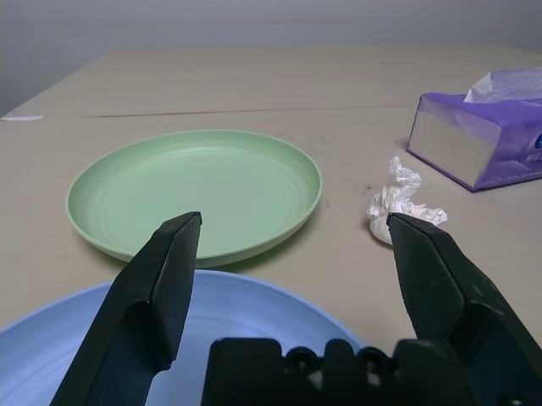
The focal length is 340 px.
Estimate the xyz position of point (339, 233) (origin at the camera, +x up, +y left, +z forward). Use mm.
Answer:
(-22, -49, 246)

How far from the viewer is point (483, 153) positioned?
0.917 feet

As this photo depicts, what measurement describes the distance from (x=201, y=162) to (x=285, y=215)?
0.12m

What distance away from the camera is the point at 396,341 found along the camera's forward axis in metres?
0.17

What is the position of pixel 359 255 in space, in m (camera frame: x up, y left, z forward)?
(-0.035, -0.059, 0.226)

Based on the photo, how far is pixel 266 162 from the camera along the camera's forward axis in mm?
315

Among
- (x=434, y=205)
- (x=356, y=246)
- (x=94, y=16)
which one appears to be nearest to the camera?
(x=356, y=246)

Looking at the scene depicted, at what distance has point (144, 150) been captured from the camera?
32.2cm

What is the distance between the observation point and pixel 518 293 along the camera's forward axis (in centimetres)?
19.7

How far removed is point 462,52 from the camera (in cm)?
95.7

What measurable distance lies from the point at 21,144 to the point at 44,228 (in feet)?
0.69

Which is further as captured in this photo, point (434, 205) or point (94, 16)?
point (94, 16)

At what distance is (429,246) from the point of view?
95 millimetres

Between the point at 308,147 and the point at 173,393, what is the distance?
0.953 feet

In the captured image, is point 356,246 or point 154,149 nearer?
point 356,246

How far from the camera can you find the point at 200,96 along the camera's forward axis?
565mm

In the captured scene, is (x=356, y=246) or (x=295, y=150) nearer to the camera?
(x=356, y=246)

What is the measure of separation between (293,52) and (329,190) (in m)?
0.77

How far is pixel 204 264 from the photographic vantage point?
0.20 meters

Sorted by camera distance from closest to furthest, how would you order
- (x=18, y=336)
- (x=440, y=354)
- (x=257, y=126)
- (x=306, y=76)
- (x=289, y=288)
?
(x=440, y=354) → (x=18, y=336) → (x=289, y=288) → (x=257, y=126) → (x=306, y=76)

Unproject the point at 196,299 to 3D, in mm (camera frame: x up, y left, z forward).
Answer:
(-50, 39, 173)

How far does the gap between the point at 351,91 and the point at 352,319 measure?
0.49 metres

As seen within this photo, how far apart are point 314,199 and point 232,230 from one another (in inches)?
2.49
